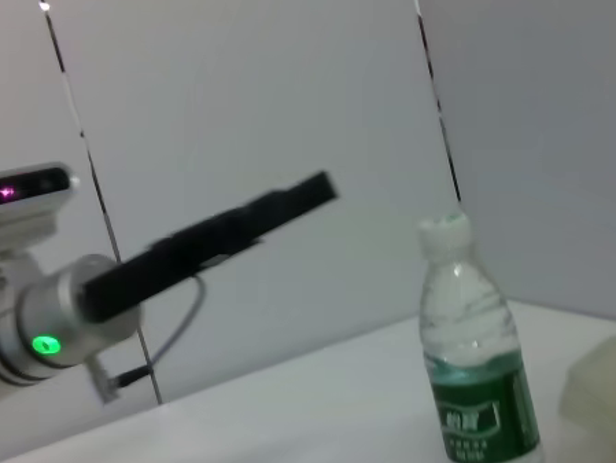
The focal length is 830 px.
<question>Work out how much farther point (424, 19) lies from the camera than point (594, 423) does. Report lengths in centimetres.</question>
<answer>~49.7 centimeters</answer>
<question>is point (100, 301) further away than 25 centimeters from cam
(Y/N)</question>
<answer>Y</answer>
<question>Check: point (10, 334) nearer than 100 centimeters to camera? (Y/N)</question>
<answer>Y</answer>
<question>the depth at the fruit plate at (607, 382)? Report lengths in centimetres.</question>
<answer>~54.4 centimeters</answer>
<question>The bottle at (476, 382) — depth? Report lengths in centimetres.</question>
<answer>~49.0 centimeters</answer>
